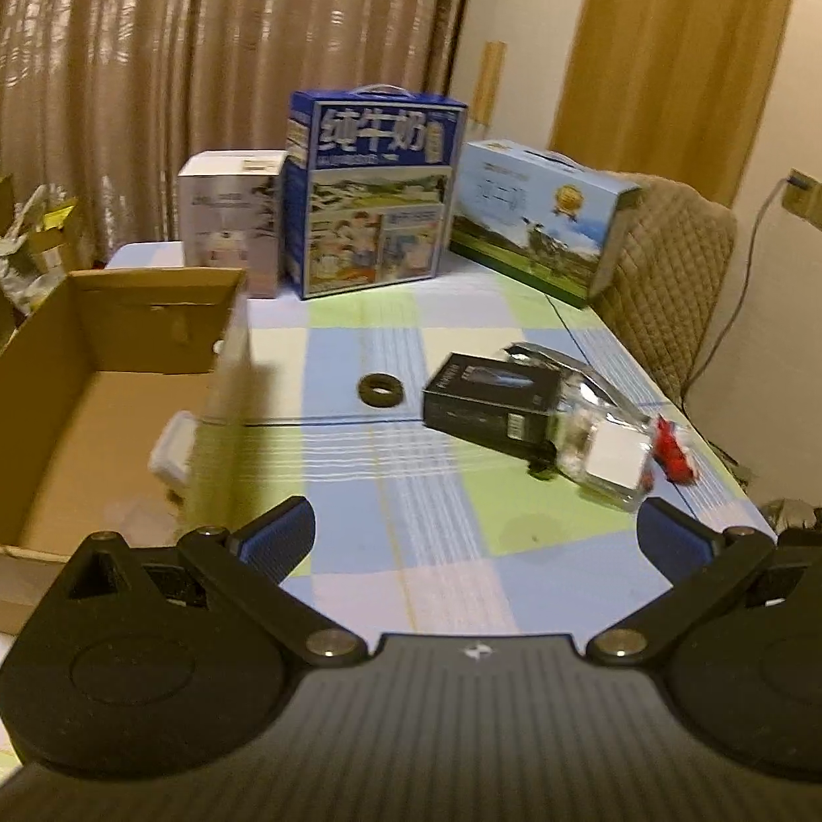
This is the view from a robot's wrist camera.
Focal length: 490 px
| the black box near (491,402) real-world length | 126 mm |
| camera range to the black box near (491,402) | 463 mm |
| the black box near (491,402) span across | 89 mm |
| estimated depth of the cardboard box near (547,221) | 742 mm |
